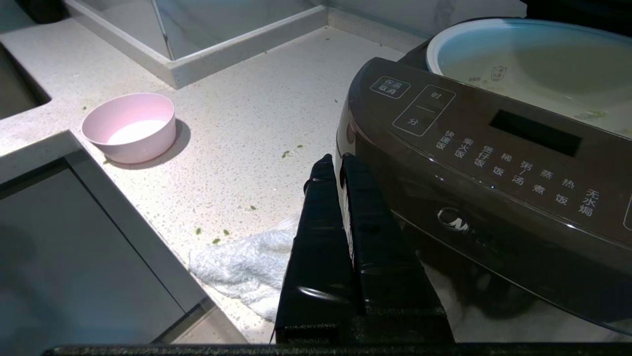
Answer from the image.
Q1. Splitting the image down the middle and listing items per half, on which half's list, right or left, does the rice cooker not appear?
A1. Left

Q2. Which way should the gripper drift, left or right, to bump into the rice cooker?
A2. Right

